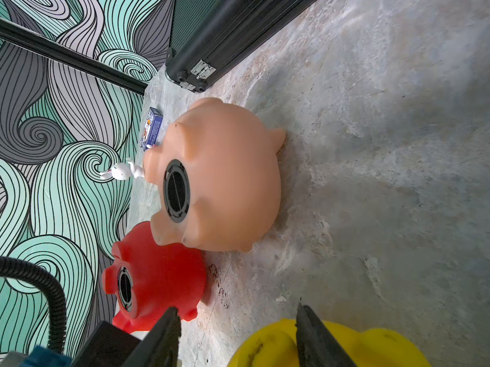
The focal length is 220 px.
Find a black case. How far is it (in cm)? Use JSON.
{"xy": [235, 33], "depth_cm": 23.6}
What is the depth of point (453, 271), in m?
0.110
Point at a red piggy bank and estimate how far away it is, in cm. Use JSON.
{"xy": [160, 277], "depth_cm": 22.7}
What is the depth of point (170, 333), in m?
0.088
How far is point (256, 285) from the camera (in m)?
0.209
